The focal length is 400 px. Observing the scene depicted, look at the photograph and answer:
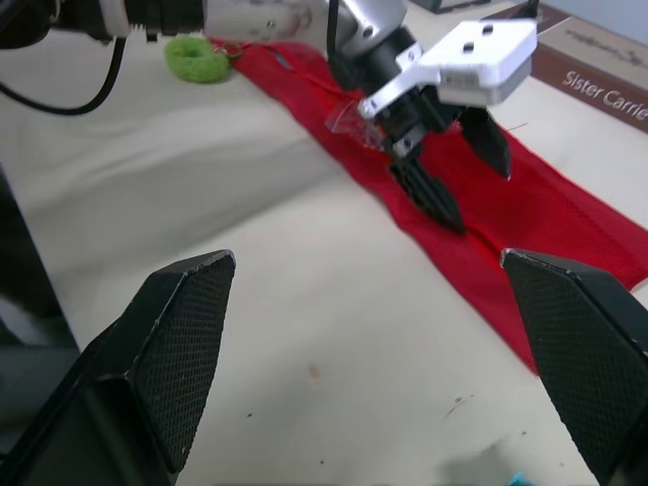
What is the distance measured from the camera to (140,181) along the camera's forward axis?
12.23 inches

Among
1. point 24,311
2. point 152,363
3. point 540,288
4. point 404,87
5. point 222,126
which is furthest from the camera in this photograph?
point 24,311

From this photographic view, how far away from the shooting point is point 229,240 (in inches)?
11.12

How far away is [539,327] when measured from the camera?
0.276ft

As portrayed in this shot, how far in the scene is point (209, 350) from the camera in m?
0.082

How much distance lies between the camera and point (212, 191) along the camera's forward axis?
1.019 feet

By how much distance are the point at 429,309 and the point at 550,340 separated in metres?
0.185

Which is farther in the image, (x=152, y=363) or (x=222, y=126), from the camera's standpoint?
(x=222, y=126)

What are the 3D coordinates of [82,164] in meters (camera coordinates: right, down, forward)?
(-0.199, -0.064, 0.317)

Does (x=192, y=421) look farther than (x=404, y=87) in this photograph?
No

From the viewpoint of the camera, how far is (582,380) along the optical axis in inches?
2.75

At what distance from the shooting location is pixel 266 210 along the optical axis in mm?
304

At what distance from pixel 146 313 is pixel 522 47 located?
226 mm

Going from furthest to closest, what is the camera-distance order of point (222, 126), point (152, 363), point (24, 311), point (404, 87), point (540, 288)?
point (24, 311) → point (222, 126) → point (404, 87) → point (540, 288) → point (152, 363)

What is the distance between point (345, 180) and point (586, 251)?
0.202 metres

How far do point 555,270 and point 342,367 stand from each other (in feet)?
0.566

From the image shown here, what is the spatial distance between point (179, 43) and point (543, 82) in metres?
0.436

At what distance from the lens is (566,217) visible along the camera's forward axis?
325mm

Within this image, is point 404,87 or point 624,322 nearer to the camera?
point 624,322

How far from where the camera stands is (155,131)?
35.1 centimetres

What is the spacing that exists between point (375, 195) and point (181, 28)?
0.593ft

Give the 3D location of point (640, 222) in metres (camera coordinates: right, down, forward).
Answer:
(0.277, -0.018, 0.339)

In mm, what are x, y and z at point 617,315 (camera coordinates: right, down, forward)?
(48, 12, 64)
